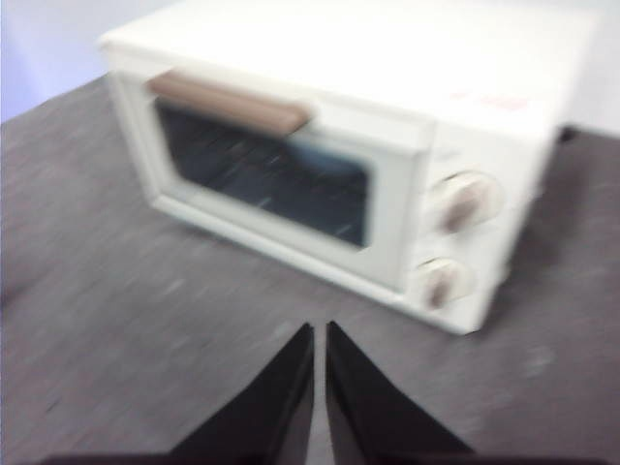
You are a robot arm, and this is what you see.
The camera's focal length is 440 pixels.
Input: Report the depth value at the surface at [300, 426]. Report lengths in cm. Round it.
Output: 10 centimeters
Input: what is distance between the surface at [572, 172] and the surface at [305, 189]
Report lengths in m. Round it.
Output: 0.37 meters
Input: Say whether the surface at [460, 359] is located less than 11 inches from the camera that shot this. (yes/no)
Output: no
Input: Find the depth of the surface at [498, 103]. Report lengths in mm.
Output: 250 millimeters
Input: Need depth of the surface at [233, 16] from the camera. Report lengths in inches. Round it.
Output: 15 inches
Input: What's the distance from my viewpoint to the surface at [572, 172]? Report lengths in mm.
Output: 540 millimeters
